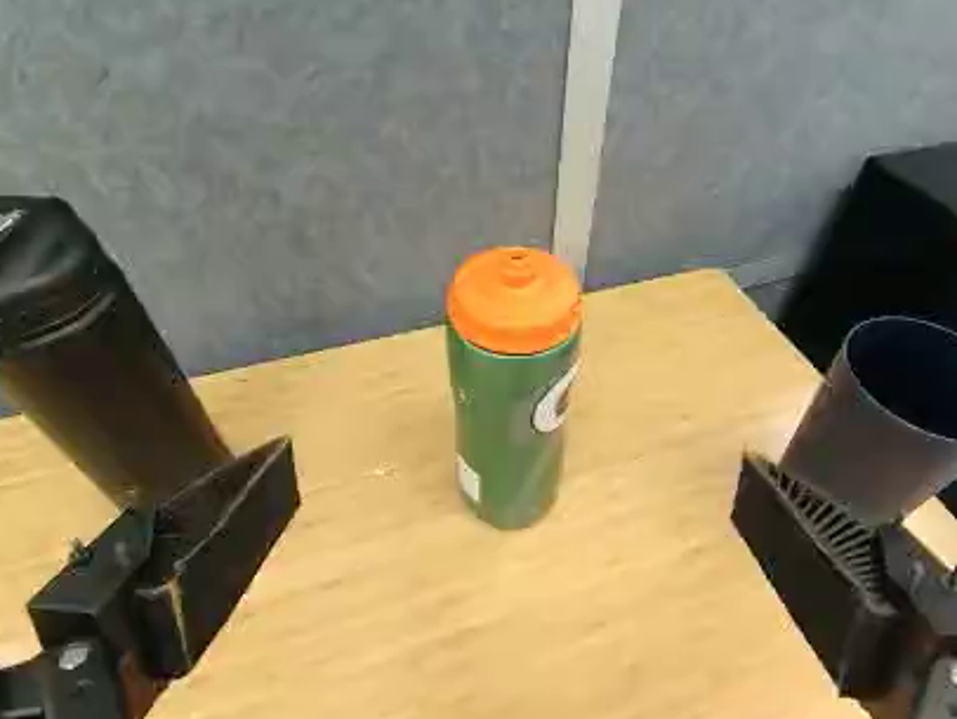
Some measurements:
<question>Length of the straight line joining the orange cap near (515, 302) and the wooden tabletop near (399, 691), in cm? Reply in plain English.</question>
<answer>As the crow flies, the orange cap near (515, 302) to the wooden tabletop near (399, 691) is 24.8 centimetres.</answer>
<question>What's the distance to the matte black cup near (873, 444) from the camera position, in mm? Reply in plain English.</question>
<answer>The matte black cup near (873, 444) has a depth from the camera of 299 millimetres.</answer>
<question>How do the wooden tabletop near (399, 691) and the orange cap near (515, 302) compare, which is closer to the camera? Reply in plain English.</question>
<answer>Depth-wise, of the wooden tabletop near (399, 691) and the orange cap near (515, 302), the nearer is the orange cap.</answer>
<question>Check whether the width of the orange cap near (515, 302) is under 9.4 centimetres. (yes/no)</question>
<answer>yes</answer>
